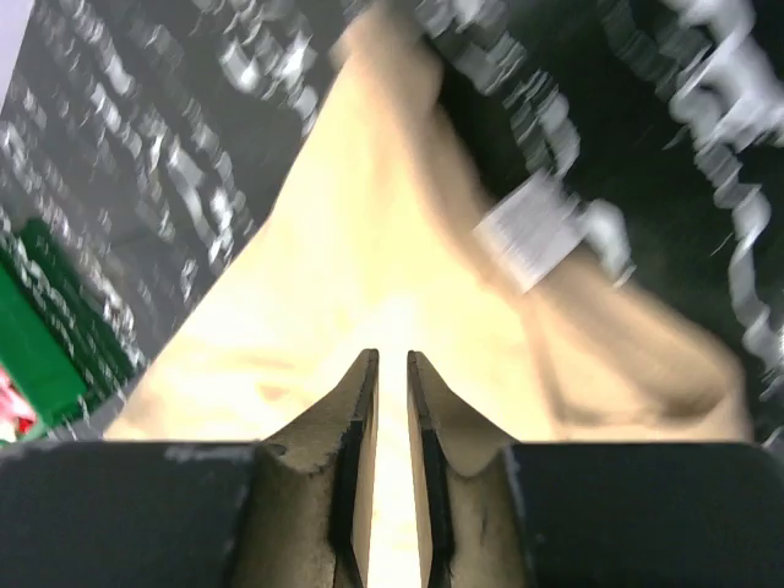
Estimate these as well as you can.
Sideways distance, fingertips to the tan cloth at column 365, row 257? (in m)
Approximately 0.014 meters left.

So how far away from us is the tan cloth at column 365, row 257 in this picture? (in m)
Roughly 0.244 meters from the viewpoint.

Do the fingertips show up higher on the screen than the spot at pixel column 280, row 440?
Yes.

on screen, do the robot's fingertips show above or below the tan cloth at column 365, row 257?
In the camera image, the robot's fingertips are below the tan cloth at column 365, row 257.

